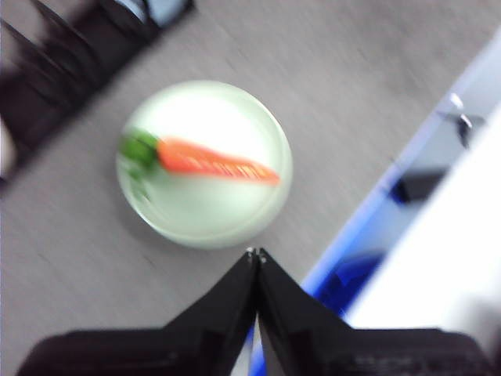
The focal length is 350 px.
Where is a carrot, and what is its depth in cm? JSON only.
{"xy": [180, 156], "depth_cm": 41.6}
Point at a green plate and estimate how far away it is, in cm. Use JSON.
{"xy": [200, 211], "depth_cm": 42.3}
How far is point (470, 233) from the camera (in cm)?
39.9
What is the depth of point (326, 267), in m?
0.40
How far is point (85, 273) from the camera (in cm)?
40.6
